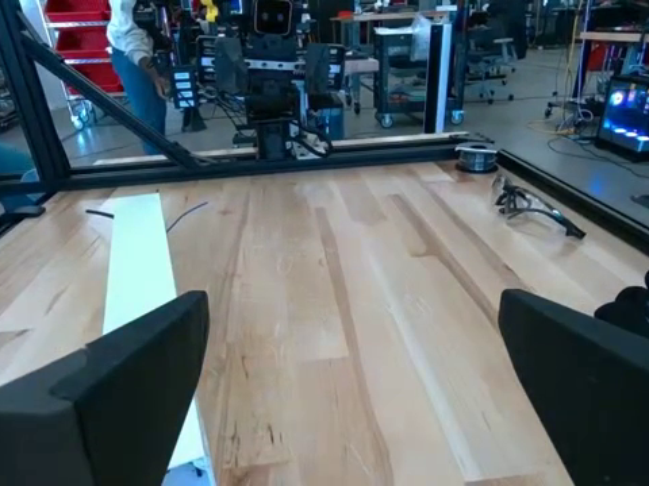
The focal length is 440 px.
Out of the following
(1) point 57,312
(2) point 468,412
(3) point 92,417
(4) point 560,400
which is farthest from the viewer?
(1) point 57,312

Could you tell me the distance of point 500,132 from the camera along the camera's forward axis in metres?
3.651

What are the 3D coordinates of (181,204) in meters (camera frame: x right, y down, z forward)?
(-0.203, -0.055, 0.622)

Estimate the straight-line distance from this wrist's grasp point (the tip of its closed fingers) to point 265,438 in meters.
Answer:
0.193

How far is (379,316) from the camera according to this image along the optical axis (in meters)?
0.370

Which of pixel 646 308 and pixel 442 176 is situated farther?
pixel 442 176

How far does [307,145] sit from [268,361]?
18.79 inches

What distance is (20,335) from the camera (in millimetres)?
367

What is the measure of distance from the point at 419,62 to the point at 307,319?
3.525 m

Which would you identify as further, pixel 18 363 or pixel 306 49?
pixel 306 49

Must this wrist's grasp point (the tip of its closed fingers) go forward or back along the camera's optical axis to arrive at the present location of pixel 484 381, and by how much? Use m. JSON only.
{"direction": "forward", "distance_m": 0.193}

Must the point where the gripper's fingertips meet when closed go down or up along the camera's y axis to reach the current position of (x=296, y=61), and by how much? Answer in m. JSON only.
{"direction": "up", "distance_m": 0.247}

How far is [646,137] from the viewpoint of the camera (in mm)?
2968

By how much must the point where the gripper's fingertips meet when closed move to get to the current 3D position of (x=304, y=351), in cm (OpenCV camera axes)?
(-2.4, 6.5, 22.7)

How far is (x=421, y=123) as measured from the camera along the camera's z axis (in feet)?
11.383

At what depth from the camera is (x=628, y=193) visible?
252.1cm

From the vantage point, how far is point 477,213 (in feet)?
1.788

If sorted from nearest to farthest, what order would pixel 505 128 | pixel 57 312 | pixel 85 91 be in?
pixel 57 312, pixel 85 91, pixel 505 128

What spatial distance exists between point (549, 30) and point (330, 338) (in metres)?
4.762

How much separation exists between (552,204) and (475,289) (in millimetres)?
233

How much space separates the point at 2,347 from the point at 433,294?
367 mm

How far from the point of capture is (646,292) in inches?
12.82

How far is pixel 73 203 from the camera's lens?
65.3 centimetres

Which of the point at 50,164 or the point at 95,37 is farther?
the point at 95,37

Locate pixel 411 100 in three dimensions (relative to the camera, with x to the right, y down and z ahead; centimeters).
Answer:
(70.5, -115.5, 356.7)

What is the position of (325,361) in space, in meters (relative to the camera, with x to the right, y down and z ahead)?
(0.000, 0.088, 0.326)

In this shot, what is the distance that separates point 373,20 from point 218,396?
3801 millimetres
